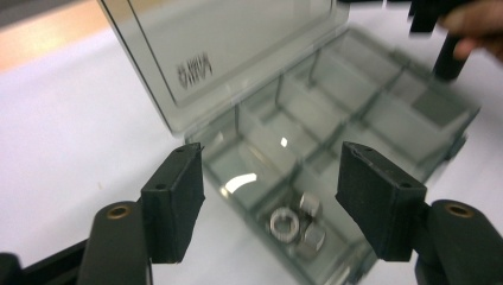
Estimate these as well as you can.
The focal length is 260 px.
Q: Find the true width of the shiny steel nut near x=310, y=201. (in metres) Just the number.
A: 0.014
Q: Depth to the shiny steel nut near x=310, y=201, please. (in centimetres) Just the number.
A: 17.7
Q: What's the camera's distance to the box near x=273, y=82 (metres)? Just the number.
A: 0.210
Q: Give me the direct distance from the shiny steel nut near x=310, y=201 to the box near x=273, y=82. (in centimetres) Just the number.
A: 9.8
